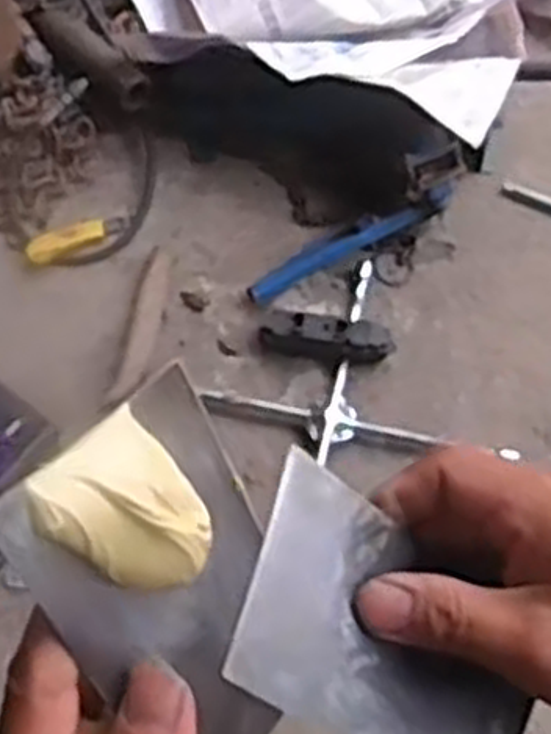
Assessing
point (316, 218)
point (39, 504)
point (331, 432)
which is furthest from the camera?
point (316, 218)

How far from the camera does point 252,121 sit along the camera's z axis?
159.8 centimetres

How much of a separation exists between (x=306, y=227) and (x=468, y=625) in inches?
53.84

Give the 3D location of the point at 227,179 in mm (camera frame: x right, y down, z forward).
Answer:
(-72, -273, 1739)

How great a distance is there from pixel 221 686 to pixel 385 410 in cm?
123.9

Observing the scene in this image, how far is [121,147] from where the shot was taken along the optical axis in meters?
1.717

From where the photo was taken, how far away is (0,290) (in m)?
1.591

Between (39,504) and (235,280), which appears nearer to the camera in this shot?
(39,504)

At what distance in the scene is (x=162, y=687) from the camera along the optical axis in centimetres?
29.9

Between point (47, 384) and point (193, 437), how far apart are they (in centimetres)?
126.8

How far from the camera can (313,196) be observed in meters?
1.669

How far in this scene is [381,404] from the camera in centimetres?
156.7

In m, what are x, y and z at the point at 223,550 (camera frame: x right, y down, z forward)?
(-0.015, 0.054, 0.332)

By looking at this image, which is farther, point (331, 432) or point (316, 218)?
point (316, 218)

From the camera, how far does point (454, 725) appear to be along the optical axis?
0.385m

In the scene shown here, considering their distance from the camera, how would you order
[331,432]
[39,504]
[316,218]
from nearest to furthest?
1. [39,504]
2. [331,432]
3. [316,218]

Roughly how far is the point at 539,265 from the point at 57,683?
4.769 feet

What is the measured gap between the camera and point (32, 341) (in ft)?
5.123

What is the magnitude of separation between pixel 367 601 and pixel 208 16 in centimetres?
146.5

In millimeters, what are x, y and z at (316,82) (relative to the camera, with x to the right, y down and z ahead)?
(51, -358, 1518)

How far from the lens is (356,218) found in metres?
1.657

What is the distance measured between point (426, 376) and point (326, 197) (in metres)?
0.293
